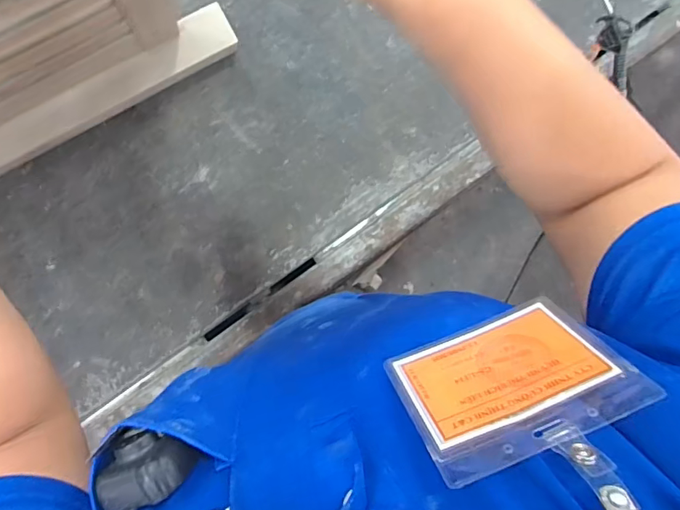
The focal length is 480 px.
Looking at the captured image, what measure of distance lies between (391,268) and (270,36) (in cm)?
87.4

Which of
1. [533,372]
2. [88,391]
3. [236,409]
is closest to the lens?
[533,372]

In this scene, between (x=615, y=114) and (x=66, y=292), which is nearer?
(x=615, y=114)

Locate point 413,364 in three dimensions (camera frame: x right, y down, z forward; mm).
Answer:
(40, 60, 267)

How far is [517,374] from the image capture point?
0.800 ft

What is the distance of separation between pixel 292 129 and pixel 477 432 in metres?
0.669

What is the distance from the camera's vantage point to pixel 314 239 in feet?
2.576

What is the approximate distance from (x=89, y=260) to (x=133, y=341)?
0.148 meters

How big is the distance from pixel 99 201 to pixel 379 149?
1.541 feet

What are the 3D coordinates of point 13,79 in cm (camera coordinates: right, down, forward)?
(-39.9, -21.4, 57.1)

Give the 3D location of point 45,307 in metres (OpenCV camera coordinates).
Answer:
(-0.474, 0.084, 0.764)

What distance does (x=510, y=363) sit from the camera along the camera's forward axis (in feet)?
0.823

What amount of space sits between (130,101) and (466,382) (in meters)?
0.740

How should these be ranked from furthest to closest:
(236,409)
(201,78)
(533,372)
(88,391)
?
(201,78)
(88,391)
(236,409)
(533,372)

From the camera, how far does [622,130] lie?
1.026 ft

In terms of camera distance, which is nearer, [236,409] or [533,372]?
[533,372]

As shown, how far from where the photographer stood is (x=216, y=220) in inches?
30.67

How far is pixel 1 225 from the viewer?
79.4cm

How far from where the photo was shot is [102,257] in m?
0.759

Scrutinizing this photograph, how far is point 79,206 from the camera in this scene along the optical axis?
0.773 metres

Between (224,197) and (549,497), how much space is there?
0.675 meters

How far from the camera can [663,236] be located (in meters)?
0.277

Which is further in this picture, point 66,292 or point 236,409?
point 66,292
